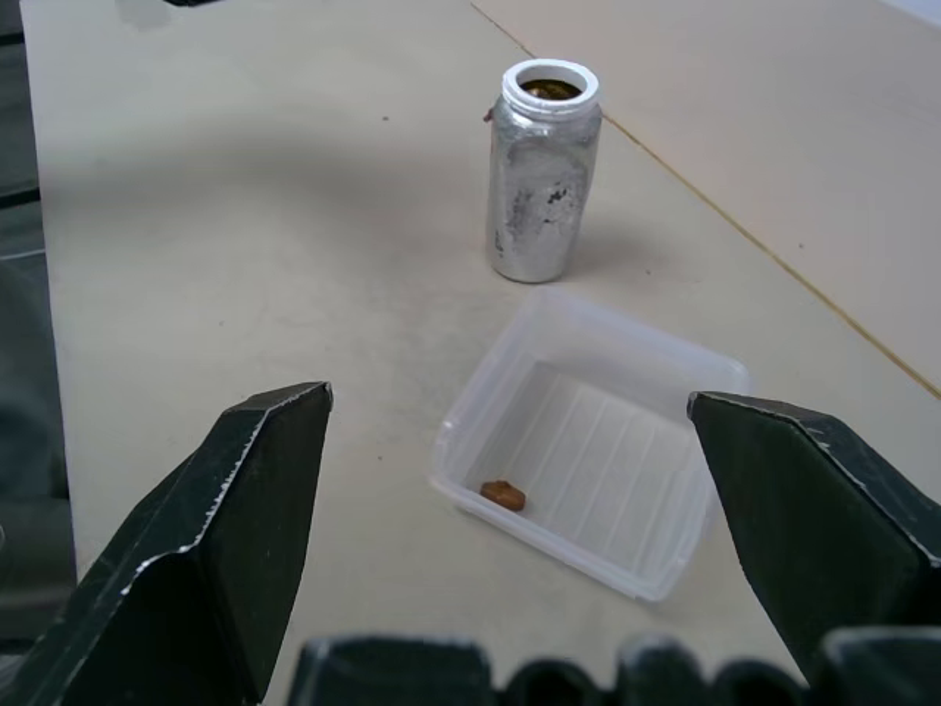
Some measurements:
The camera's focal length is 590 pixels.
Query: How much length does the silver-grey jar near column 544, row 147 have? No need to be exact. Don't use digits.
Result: four inches
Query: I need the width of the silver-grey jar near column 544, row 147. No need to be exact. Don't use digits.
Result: two inches
